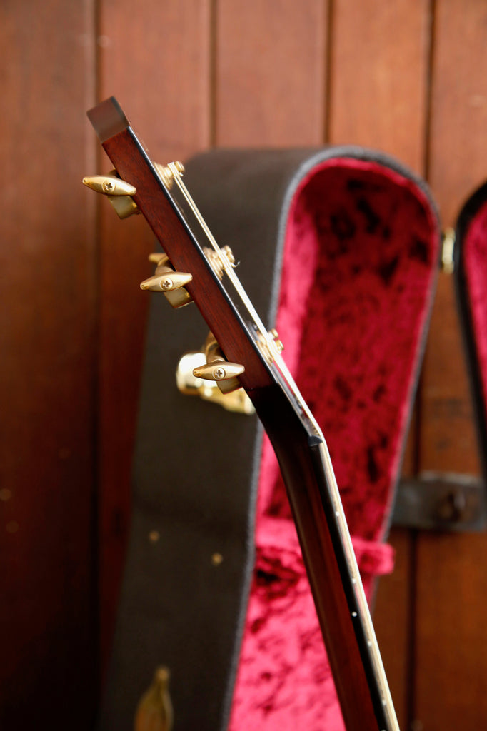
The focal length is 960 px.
Which is nearest the camera out of the gold tuner button at [109, 185] and the metal bracket on wall?
Answer: the gold tuner button
Distance of the guitar headstock from the lens in mm?
Answer: roughly 474mm
real length of the guitar headstock in mm?
Answer: roughly 162mm
How much length does the gold hardware at [209, 387] have in mm?
Answer: roughly 56mm
Need to know how long the gold tuner button at [109, 185] is before moving on. Give it in mm.
Answer: roughly 26mm
